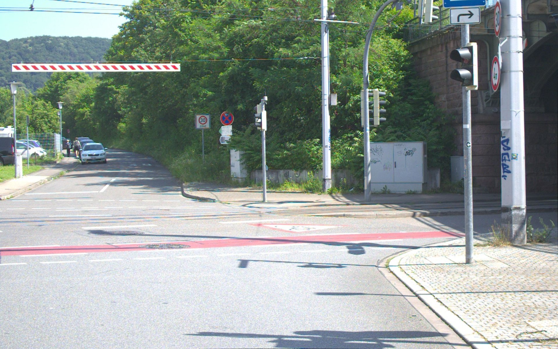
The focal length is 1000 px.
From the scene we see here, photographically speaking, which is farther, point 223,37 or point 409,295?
point 223,37

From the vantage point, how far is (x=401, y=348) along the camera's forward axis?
26.8 ft

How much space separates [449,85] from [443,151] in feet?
9.53

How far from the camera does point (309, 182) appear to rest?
36.2 metres

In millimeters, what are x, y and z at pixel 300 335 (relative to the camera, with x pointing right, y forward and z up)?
(200, 8662, -1417)

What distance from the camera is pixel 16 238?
17.8m

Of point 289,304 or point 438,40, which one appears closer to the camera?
point 289,304

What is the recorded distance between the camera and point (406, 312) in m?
10.1

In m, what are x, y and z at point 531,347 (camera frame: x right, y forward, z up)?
(2.05, 8.04, -1.41)

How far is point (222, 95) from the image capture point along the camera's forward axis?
133 ft

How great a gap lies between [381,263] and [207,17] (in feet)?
117

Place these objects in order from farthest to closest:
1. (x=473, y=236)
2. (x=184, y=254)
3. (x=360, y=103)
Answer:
(x=360, y=103)
(x=473, y=236)
(x=184, y=254)

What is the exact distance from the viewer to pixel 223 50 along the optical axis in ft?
136

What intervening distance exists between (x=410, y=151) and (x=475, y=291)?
905 inches

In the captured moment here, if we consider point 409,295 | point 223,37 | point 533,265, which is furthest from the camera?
point 223,37

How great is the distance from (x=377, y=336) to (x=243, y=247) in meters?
8.06

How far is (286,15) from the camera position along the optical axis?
3779cm

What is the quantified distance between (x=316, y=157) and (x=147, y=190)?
6.44m

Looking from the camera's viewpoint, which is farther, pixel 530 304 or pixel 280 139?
pixel 280 139

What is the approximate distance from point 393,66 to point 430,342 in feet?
99.8

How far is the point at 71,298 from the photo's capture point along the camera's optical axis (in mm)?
10801

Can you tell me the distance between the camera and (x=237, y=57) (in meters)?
43.1

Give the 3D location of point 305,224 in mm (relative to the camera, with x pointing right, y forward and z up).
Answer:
(583, 20759, -1107)
